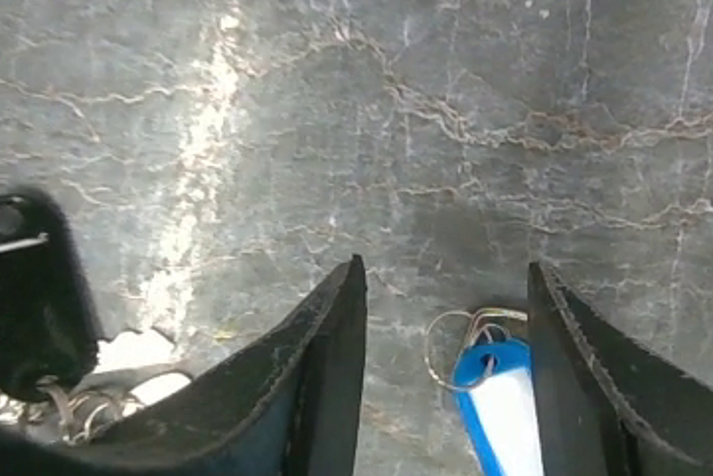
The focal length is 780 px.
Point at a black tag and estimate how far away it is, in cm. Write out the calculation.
Position in the image: (14, 241)
Edge pixels: (5, 196), (50, 378)
Size in pixels = sqrt((50 - 5)^2 + (378 - 196)^2) = 187 px
Actual size: about 4.3 cm
Distance = focal length * actual size / size in pixels = 780 * 4.3 / 187 = 17.9 cm
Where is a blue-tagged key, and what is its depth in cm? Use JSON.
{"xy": [496, 409], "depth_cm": 17.9}
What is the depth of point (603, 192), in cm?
17.1
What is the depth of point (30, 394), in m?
0.18
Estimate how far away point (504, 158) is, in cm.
17.1
